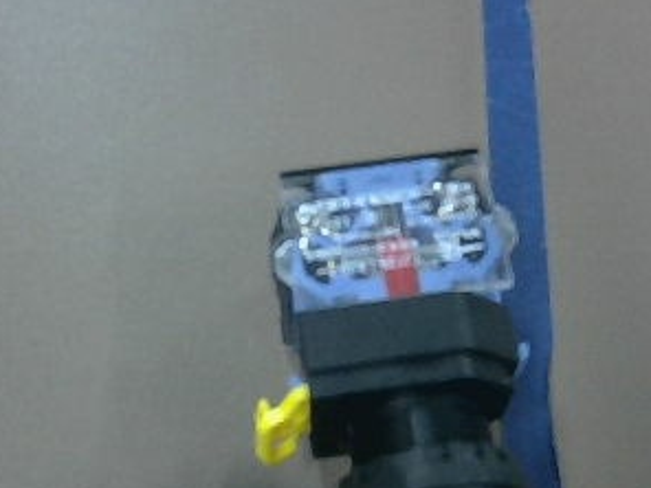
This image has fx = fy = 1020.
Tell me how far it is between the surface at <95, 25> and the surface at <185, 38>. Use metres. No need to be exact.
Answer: 0.02 m
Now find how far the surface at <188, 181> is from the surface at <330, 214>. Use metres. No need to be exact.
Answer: Around 0.05 m, point to point.
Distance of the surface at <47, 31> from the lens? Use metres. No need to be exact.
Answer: It's about 0.21 m away.
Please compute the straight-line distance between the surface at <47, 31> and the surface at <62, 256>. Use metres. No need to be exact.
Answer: I'd say 0.05 m.
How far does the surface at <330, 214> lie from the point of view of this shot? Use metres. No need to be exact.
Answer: Maybe 0.15 m.
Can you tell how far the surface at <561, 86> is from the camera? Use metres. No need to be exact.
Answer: 0.20 m.
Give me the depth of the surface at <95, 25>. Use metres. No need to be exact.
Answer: Close to 0.21 m.
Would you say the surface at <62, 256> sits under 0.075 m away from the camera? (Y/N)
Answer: N.
